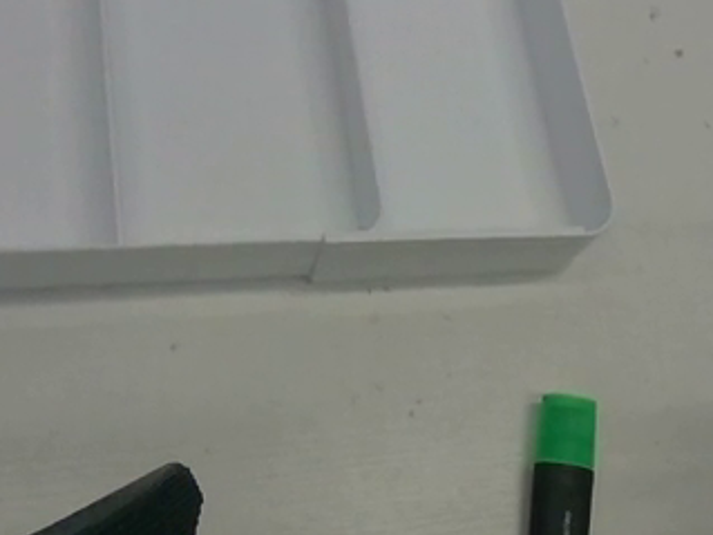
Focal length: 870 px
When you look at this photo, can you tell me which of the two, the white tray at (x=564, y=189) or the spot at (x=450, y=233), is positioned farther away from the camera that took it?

The white tray at (x=564, y=189).

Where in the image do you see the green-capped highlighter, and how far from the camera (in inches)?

(x=555, y=511), 14 inches

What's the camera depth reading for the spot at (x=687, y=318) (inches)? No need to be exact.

17 inches.

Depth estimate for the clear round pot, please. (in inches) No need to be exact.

Not in this picture.

